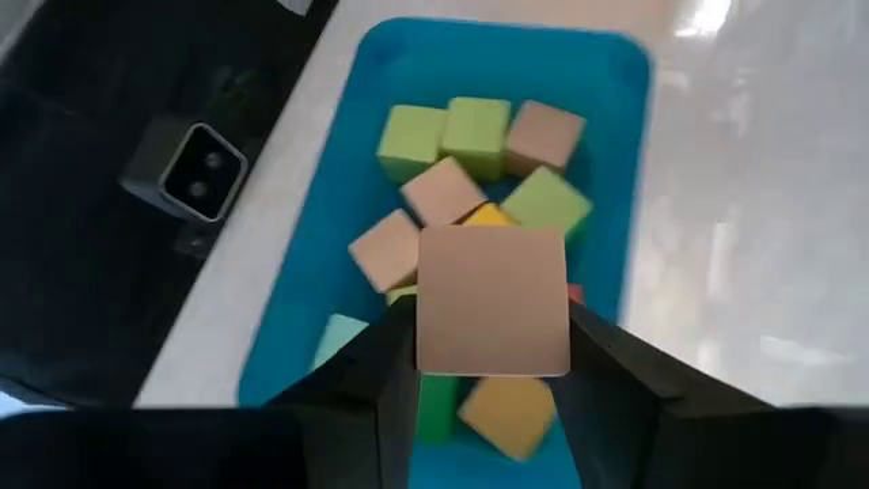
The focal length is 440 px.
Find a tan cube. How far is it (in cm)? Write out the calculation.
Pixel: (441, 194)
Opposite edges: (417, 213), (468, 177)
Size in the image = sqrt((468 - 417)**2 + (213 - 177)**2) = 62 px
Physical size ~ 2.9 cm
Depth = focal length * physical size / size in the image = 440 * 2.9 / 62 = 20.6 cm
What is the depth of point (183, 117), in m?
0.218
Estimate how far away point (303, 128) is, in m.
0.267
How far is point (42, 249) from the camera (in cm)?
35.1
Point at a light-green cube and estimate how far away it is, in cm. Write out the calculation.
Pixel: (478, 116)
Opposite edges: (443, 134), (504, 141)
Size in the image = sqrt((504 - 443)**2 + (141 - 134)**2) = 61 px
Physical size ~ 2.9 cm
Depth = focal length * physical size / size in the image = 440 * 2.9 / 61 = 20.9 cm
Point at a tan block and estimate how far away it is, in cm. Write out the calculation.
Pixel: (493, 273)
Opposite edges: (493, 226), (493, 374)
Size in the image = 374 - 226 = 148 px
Physical size ~ 2.9 cm
Depth = focal length * physical size / size in the image = 440 * 2.9 / 148 = 8.6 cm
